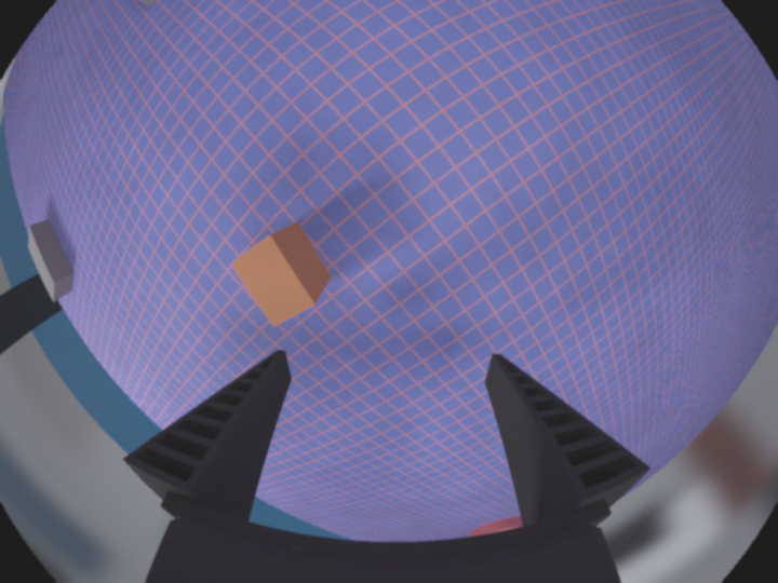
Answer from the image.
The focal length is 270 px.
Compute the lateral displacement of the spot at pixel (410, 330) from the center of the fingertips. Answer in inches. It comes to 0.5 inches right.
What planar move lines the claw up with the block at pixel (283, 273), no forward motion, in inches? I'd say 1.6 inches left and 1.8 inches up.
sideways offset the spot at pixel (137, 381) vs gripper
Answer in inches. Just about 9.9 inches left.
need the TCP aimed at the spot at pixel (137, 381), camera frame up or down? Go down.
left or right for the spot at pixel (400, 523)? My answer: right.
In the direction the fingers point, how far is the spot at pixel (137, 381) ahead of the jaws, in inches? 1.4 inches ahead.
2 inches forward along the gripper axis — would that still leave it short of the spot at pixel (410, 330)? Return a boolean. false
